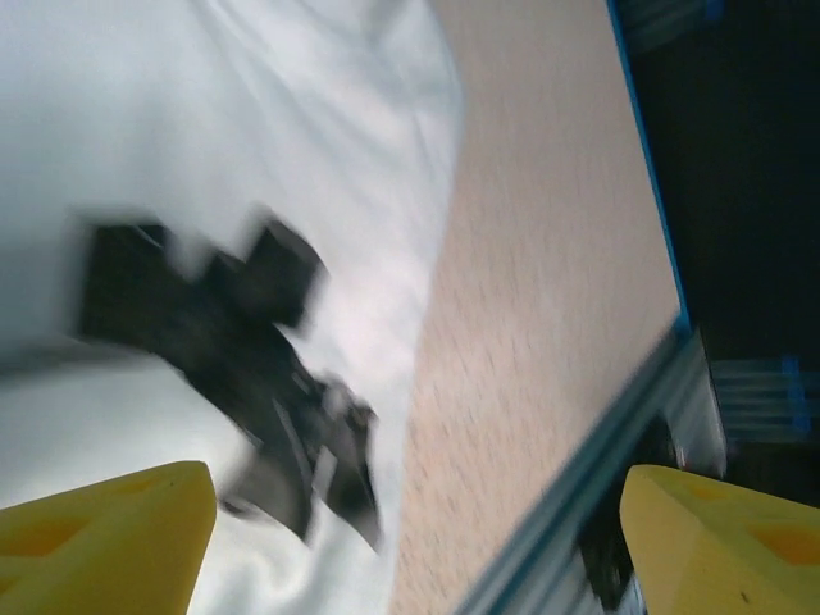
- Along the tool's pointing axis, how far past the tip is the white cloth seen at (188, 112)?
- Roughly 0.111 m.
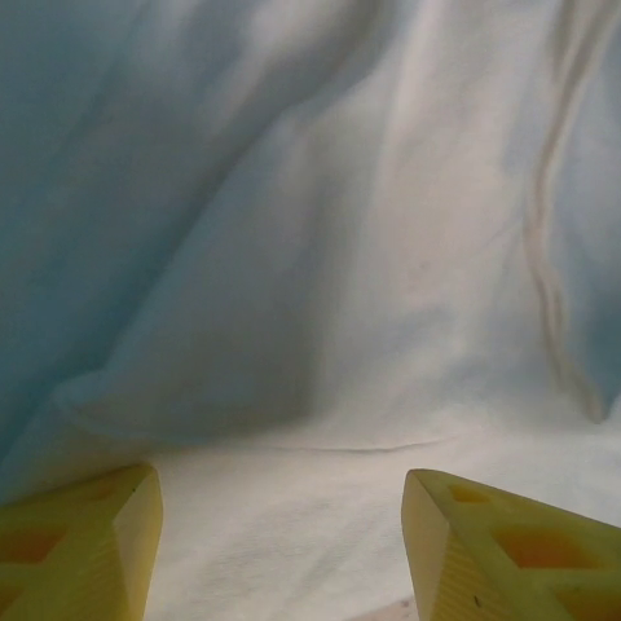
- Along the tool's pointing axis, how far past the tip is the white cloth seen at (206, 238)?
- Roughly 0.023 m.
